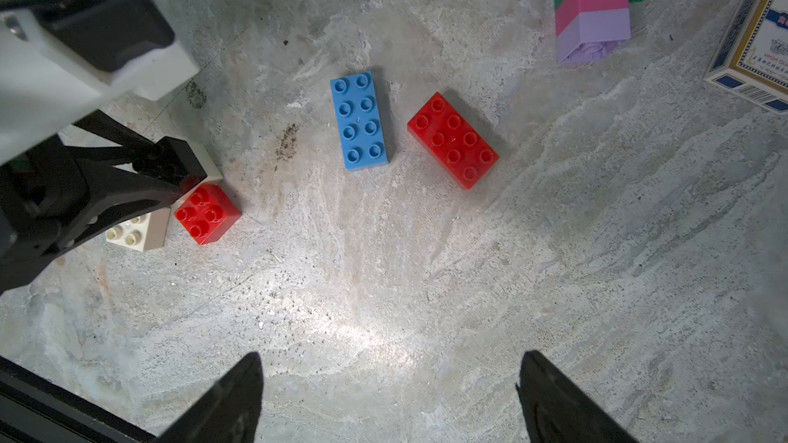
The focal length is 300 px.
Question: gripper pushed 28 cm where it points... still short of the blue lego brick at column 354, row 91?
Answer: No.

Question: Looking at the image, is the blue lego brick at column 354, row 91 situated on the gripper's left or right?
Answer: Left.

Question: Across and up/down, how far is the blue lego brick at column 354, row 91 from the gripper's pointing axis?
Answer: Left: 2.6 cm, up: 5.7 cm.

